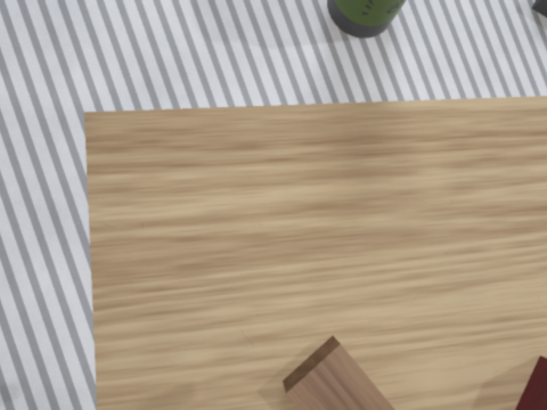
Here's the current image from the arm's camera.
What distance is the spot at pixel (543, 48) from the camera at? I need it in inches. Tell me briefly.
Somewhere near 10.2 inches.
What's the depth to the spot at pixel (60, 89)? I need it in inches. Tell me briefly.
Depth: 9.3 inches.
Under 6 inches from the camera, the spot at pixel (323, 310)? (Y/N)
N.
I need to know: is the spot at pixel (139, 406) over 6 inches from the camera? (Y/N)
Y.
